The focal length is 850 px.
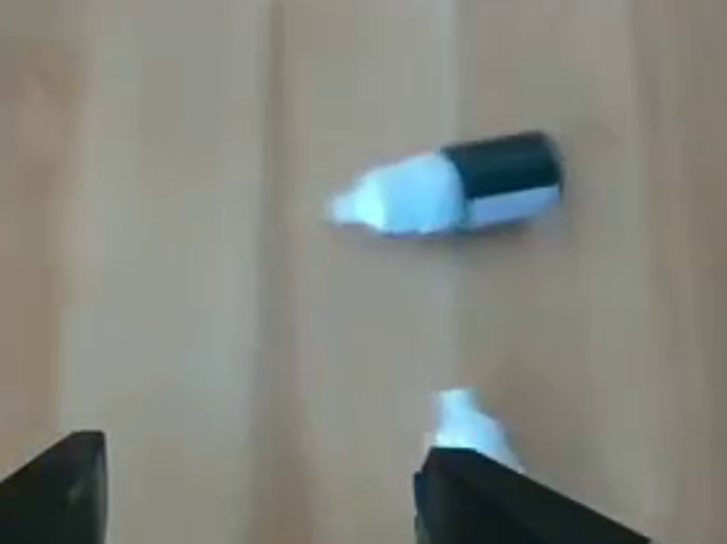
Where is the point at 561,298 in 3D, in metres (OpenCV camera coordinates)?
(0.046, 0.007, 0.218)

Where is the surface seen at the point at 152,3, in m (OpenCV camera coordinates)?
(-0.054, -0.068, 0.211)

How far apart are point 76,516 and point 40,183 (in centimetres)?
13.4

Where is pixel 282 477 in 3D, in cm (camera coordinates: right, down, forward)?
(-1.9, 4.7, 19.0)

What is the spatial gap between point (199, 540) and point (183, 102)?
105mm

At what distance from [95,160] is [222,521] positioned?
91mm

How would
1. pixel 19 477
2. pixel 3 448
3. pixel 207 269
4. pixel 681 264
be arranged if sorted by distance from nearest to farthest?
pixel 19 477 < pixel 3 448 < pixel 207 269 < pixel 681 264

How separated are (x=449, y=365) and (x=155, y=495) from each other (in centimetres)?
7.5

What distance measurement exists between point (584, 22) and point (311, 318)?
0.108 metres

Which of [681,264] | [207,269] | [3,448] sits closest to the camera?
[3,448]

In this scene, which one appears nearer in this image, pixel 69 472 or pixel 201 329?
pixel 69 472

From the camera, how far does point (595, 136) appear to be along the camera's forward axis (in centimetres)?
23.1

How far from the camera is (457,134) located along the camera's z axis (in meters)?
0.222

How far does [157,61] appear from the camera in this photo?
208 mm

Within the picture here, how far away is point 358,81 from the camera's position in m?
0.219

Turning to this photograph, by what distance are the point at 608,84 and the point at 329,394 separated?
0.359 feet

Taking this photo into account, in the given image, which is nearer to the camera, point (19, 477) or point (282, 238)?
point (19, 477)

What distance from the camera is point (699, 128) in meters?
0.239

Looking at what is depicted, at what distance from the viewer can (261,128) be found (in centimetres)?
21.0

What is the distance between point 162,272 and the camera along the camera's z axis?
195 millimetres

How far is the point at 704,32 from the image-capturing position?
246 mm

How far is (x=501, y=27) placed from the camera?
0.232 metres

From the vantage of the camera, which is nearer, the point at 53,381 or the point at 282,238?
the point at 53,381
